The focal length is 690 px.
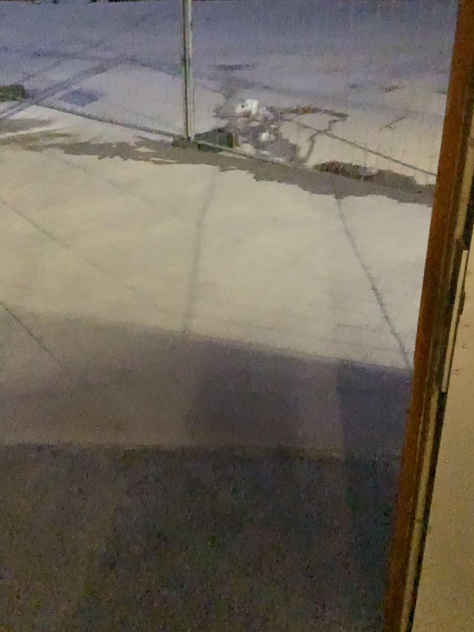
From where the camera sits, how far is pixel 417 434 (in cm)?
111

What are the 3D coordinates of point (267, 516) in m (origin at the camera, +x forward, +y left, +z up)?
(2.01, -0.09, -0.57)

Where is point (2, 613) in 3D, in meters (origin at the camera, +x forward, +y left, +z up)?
(1.70, 0.57, -0.73)

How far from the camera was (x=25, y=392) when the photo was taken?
8.56 feet

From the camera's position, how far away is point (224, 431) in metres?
2.38

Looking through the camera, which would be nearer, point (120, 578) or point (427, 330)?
point (427, 330)

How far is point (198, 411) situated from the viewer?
2.49 m

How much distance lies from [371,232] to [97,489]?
264 centimetres

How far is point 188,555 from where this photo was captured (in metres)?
1.87

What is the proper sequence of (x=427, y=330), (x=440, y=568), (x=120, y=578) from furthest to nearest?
(x=120, y=578)
(x=440, y=568)
(x=427, y=330)

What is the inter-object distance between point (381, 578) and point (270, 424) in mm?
733

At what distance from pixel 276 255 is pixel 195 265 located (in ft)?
1.55

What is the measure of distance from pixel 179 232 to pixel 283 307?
1.28 m

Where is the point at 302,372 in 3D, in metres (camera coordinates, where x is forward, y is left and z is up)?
(2.74, -0.26, -0.22)

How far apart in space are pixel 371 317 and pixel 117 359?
1170 millimetres

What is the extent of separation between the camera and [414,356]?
1118mm

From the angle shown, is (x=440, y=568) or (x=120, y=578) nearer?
(x=440, y=568)

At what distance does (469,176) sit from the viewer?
0.87m

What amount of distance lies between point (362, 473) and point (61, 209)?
3.32 meters

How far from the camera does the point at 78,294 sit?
348 cm

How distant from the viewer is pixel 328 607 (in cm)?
172

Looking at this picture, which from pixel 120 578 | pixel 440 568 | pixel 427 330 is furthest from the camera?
pixel 120 578
